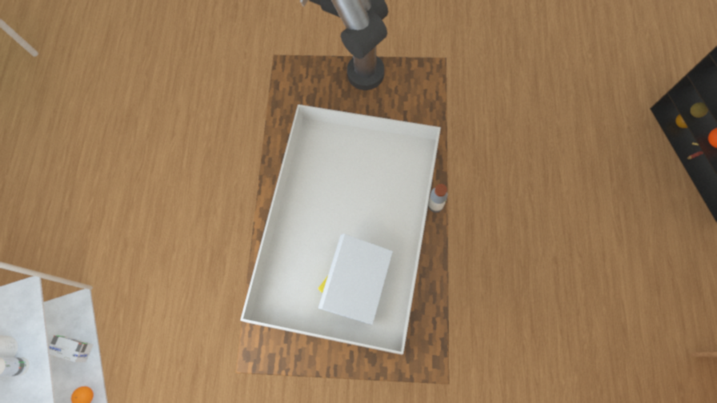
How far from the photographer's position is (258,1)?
2.35 metres

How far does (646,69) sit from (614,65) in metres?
0.13

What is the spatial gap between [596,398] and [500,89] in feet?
4.19

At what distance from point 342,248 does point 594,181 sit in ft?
4.21

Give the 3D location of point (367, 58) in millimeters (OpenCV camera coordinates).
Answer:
(25, -392, 1350)

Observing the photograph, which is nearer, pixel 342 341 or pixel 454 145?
pixel 342 341

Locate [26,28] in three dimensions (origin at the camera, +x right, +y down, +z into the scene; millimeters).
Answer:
(-1592, -830, 2354)

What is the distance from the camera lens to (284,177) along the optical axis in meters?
1.35

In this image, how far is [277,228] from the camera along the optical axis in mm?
1340

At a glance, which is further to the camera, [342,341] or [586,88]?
[586,88]

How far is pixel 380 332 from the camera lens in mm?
1244

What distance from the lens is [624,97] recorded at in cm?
210.9

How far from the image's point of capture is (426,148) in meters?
1.40

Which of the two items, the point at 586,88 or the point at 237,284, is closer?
the point at 237,284

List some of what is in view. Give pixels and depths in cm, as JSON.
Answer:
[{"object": "box", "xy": [355, 279], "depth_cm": 121.6}, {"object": "bottle", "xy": [438, 198], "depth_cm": 124.4}]

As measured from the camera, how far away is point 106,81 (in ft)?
7.36

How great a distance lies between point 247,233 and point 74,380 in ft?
2.72

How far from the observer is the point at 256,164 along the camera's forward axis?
208.4cm
